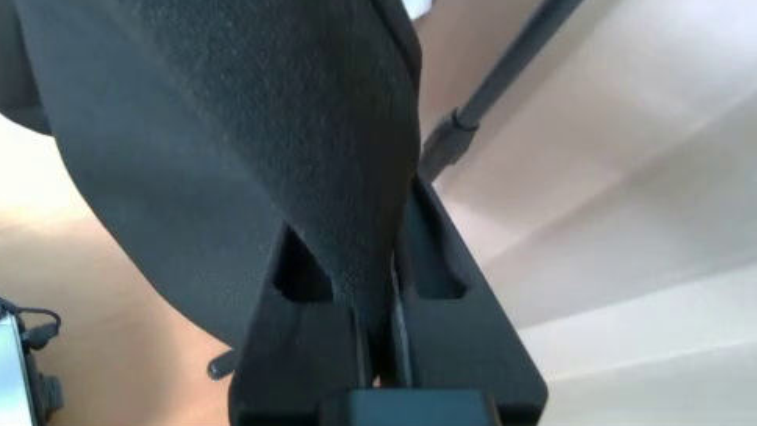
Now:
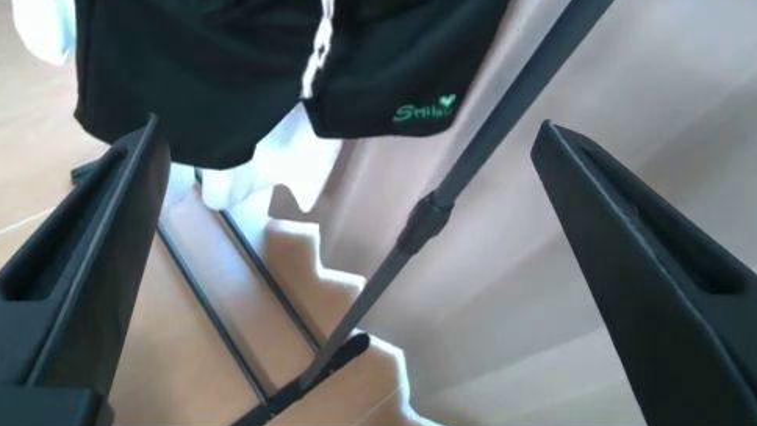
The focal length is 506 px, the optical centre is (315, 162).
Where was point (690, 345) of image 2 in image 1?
on the gripper
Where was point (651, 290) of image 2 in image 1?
on the gripper
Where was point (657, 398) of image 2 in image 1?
on the gripper
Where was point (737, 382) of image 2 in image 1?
on the gripper
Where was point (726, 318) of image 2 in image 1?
on the gripper
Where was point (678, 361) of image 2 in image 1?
on the gripper
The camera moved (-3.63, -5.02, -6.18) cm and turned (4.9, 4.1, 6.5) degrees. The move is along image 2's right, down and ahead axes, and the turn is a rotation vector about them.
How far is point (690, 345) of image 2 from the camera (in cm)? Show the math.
In image 1: it moves with the camera, so can't triangulate
Depth by eye ≈ 8.6 cm
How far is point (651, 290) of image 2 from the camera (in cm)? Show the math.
In image 1: it moves with the camera, so can't triangulate
Depth by eye ≈ 9.6 cm
